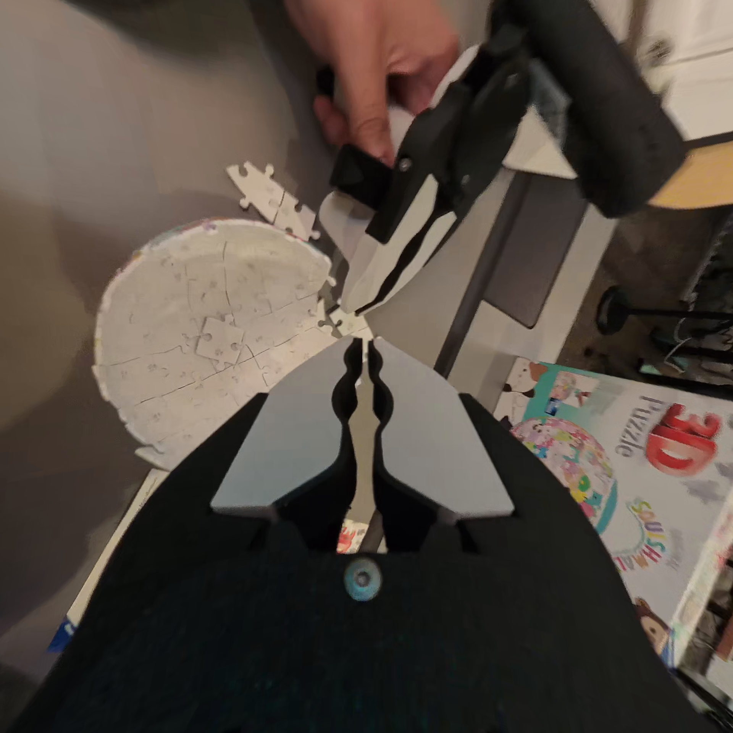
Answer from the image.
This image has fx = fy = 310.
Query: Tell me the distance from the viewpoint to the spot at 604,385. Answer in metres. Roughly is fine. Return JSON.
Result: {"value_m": 0.28}
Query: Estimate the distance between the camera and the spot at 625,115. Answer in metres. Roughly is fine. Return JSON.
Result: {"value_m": 0.13}
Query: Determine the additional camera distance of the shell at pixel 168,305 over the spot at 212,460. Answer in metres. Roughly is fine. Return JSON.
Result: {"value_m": 0.08}
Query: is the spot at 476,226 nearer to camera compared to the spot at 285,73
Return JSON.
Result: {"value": false}
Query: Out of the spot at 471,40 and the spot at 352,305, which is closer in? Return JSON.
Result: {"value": "spot at 352,305"}
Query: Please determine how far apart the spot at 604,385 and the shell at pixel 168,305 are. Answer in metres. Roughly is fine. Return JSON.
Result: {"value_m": 0.34}
